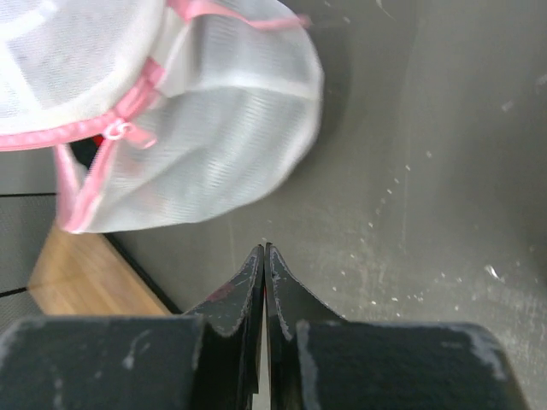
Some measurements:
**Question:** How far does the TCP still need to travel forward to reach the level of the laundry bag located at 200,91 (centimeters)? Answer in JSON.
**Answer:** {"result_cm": 6.7}

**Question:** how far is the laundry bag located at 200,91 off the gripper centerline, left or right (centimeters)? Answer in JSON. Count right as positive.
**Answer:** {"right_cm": -3.2}

